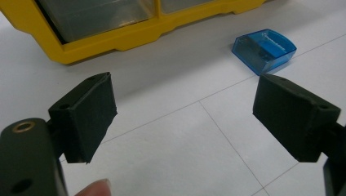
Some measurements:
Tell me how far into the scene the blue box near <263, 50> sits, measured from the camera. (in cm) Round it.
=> 20
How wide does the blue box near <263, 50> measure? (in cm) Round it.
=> 5
